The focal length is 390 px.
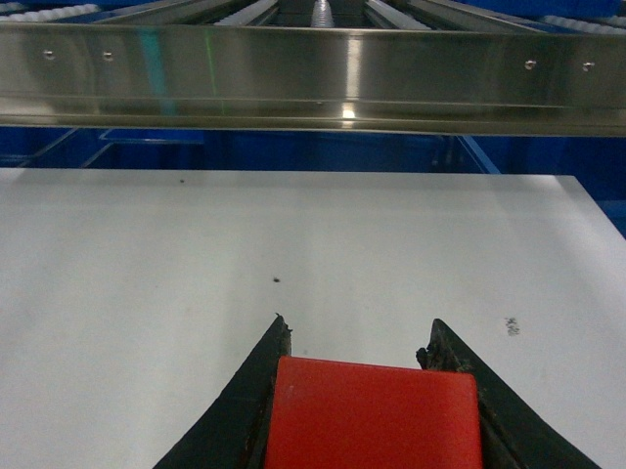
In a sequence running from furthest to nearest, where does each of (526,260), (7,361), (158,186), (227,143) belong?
(227,143) → (158,186) → (526,260) → (7,361)

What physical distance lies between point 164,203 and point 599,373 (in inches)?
18.32

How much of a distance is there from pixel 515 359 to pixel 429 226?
173mm

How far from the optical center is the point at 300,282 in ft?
1.245

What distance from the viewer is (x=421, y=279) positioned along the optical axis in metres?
0.388

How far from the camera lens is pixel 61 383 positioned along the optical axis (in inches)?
11.96

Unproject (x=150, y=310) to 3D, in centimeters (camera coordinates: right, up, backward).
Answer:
(-15.5, -6.2, -35.4)

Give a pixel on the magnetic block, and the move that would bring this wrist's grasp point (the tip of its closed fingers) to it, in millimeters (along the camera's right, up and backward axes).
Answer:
[372,414], offset (-1, -5, 39)

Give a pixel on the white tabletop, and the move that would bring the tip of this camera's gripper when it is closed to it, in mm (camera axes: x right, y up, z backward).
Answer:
(294,244), offset (-37, 20, -317)

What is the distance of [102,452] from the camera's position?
26.8 cm

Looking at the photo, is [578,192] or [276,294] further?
[578,192]

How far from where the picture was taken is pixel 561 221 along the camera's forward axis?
46.1 centimetres

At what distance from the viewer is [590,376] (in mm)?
318

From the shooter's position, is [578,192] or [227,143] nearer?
[578,192]

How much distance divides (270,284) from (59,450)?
0.200 meters

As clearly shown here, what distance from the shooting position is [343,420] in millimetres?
62

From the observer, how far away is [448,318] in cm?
35.5

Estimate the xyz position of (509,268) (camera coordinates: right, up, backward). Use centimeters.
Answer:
(19.4, -2.7, -40.3)

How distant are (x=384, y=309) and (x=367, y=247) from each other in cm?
8.2
